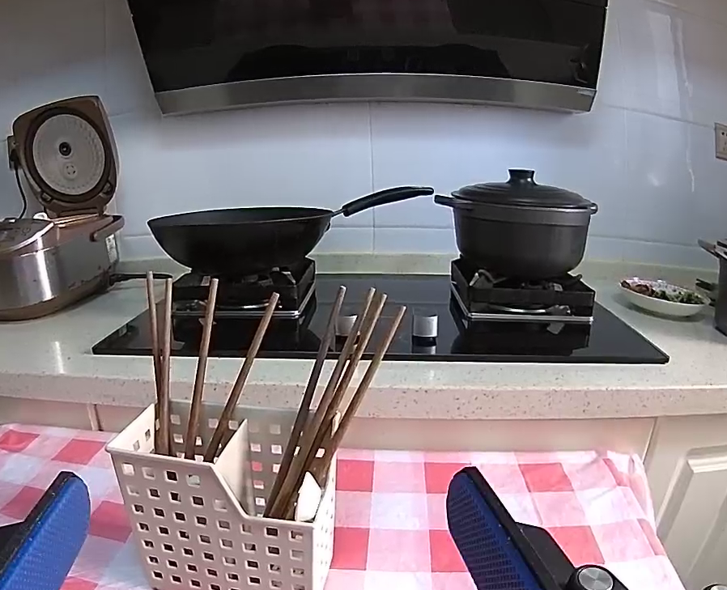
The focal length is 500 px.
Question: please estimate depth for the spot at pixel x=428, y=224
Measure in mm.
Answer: 1088 millimetres

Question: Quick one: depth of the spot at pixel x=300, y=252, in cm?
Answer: 77.3 centimetres

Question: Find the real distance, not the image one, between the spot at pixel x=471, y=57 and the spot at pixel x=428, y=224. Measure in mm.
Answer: 377 millimetres

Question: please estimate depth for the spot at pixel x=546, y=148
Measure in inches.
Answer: 40.7 inches

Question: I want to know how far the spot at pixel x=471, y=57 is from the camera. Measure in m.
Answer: 0.867 metres

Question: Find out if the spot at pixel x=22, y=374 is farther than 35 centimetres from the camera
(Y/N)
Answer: Y

